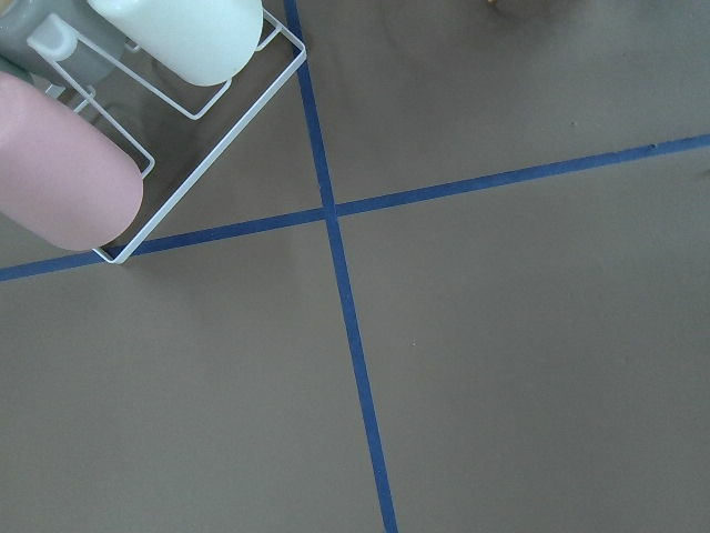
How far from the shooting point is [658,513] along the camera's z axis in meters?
0.40

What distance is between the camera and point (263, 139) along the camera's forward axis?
1.348ft

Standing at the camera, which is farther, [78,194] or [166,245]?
[166,245]

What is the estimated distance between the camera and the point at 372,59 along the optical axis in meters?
0.41

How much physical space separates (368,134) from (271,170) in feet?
0.27

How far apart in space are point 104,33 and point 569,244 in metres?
0.36

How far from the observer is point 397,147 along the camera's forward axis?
16.20 inches

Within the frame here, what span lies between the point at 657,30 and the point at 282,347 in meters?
0.40

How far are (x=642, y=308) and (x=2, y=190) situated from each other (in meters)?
0.44

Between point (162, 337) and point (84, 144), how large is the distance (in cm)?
16.6

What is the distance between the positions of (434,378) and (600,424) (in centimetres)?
13.5

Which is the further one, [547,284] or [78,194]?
[547,284]

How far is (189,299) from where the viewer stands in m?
0.41

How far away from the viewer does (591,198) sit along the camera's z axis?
1.348 ft

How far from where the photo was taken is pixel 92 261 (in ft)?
1.33

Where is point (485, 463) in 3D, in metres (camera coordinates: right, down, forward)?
(0.101, 0.151, 0.401)

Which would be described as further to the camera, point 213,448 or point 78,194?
point 213,448

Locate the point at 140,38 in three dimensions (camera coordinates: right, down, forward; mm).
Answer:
(-118, -127, 283)

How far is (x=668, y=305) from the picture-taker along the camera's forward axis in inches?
16.03

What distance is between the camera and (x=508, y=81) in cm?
41.4

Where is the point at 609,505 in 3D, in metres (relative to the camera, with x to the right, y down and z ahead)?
(0.197, 0.184, 0.400)
